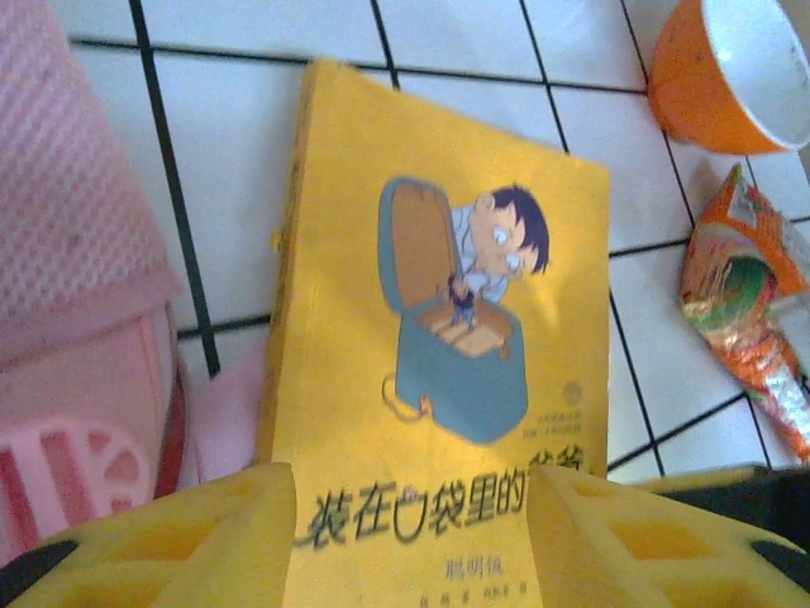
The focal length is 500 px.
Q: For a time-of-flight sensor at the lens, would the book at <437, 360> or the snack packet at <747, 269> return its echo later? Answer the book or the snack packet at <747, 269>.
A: The snack packet
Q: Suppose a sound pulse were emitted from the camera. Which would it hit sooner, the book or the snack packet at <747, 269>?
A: The book
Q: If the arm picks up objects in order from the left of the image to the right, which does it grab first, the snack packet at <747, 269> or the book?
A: The book
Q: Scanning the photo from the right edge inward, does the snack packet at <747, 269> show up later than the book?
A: No
